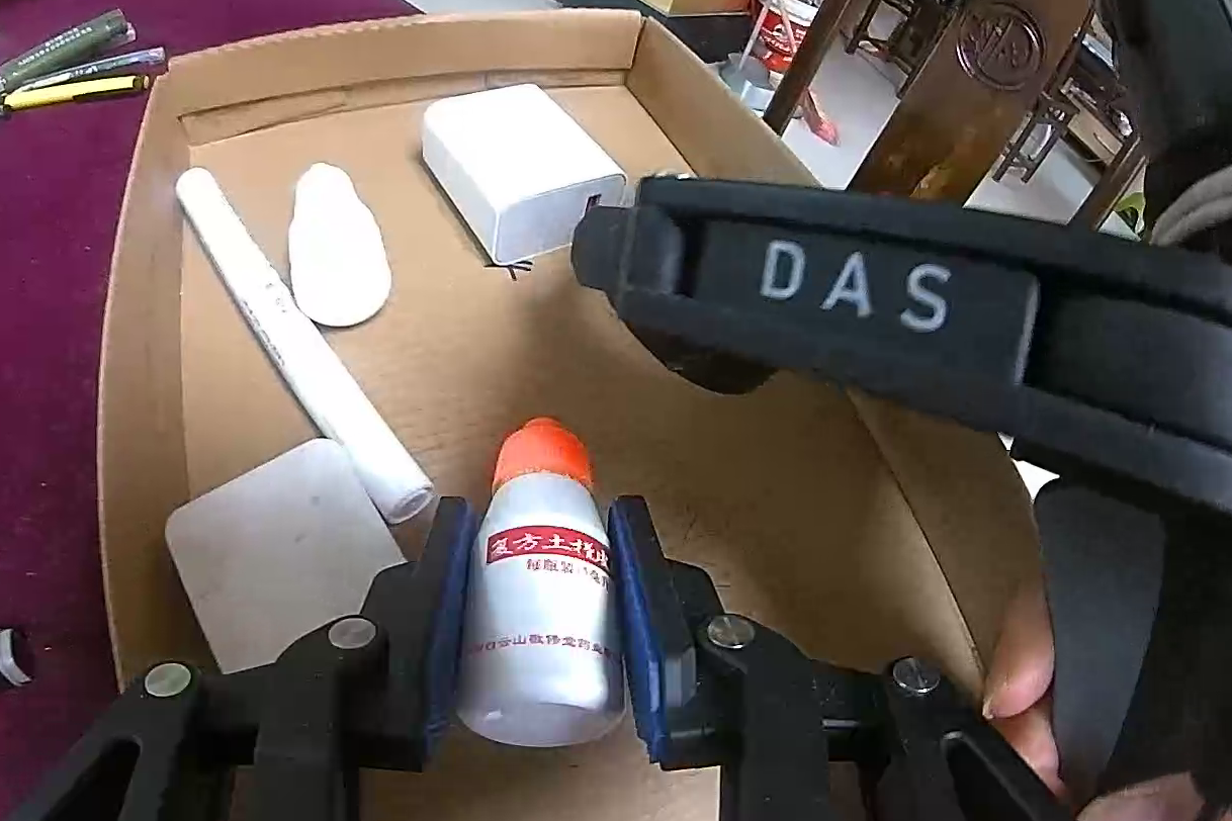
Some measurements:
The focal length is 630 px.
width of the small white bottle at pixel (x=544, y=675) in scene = 24 millimetres.
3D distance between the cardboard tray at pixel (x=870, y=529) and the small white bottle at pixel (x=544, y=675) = 119 millimetres.
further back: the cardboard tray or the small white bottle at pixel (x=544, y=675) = The cardboard tray.
